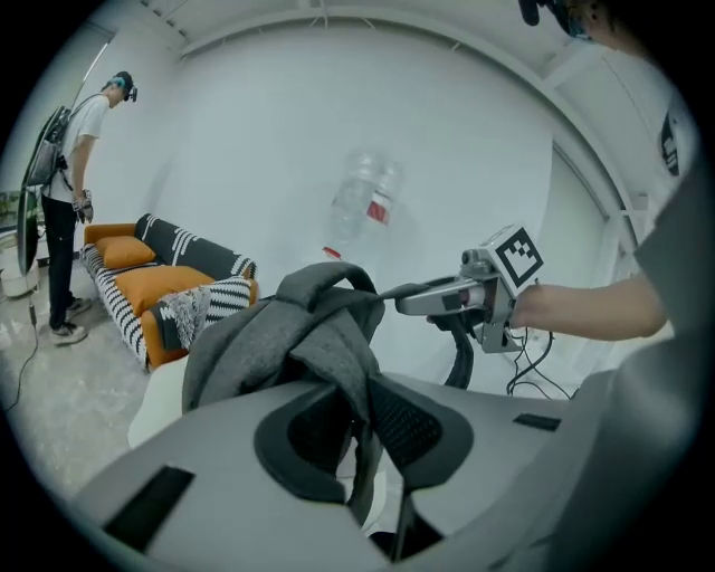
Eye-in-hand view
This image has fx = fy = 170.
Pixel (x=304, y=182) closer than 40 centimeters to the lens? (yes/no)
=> No
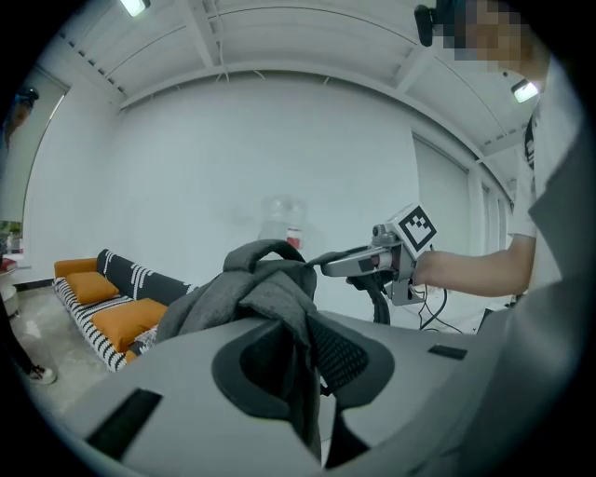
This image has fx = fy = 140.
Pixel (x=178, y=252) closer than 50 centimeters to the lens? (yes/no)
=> No
